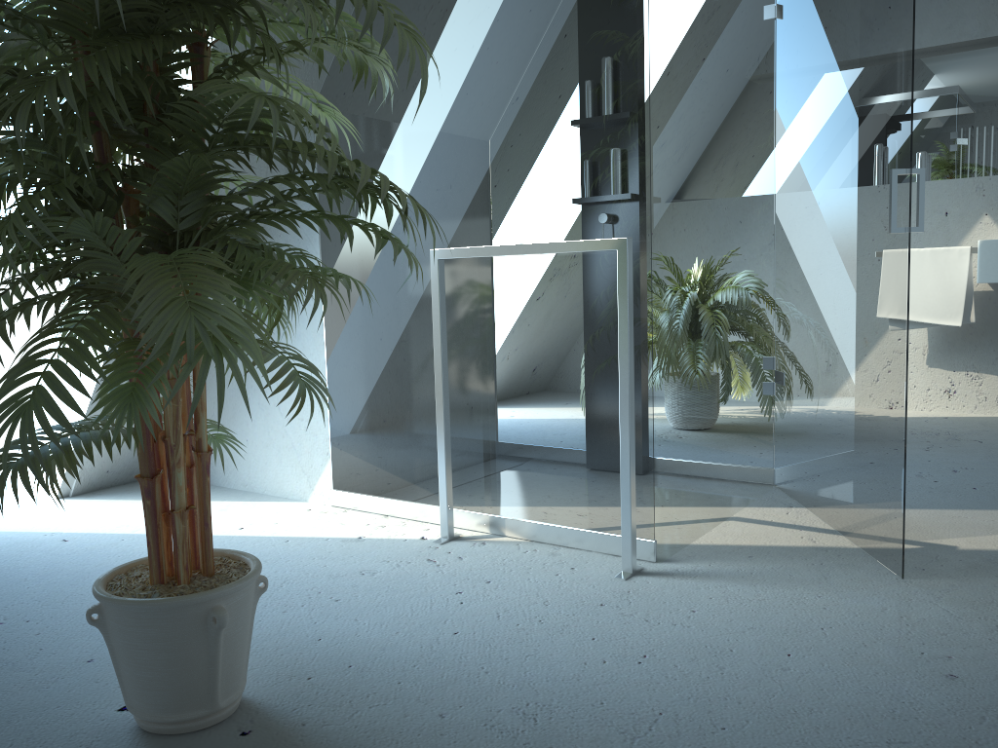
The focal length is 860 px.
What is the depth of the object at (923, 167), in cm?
461.4
